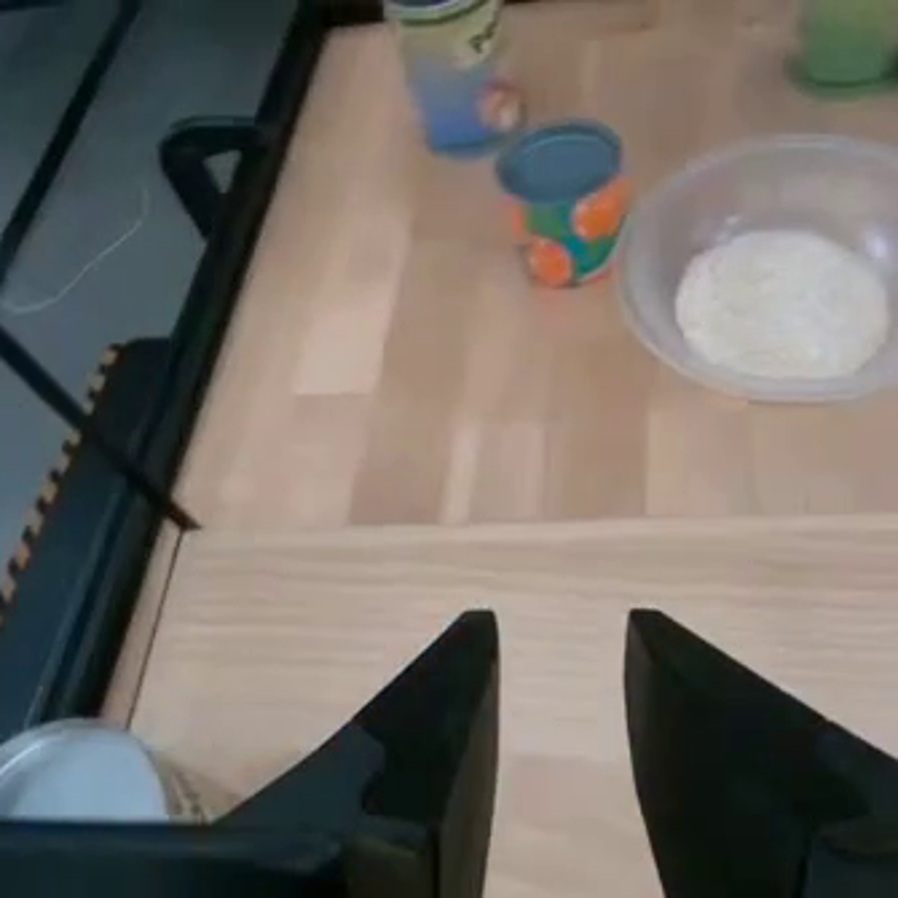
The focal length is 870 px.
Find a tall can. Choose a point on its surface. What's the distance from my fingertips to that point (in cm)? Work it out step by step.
Where the fingertips would meet: at (558, 642), depth ~ 11.0 cm
Tall can: at (465, 97), depth ~ 50.6 cm
Ahead = object depth - fingertip depth = 50.6 - 11.0 = 39.6 cm
Right of the fingertips ~ -1.7 cm
Down from the fingertips ~ -24.9 cm
Straight-line distance = sqrt(ahead**2 + right**2 + down**2) = sqrt(39.6**2 + (-1.7)**2 + (-24.9)**2) = 46.8 cm
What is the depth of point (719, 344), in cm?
41.1
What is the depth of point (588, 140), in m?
0.44
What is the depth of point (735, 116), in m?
0.51
